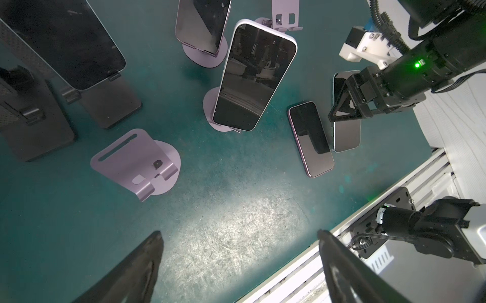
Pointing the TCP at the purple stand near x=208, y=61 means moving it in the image up.
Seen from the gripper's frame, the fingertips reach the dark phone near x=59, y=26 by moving 18.5 cm left, 11.2 cm up and 15.0 cm forward.
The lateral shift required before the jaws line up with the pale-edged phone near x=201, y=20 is 5.4 cm left.
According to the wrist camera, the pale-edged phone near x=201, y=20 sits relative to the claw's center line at 13.1 cm up.
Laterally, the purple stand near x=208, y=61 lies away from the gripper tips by 5.6 cm left.
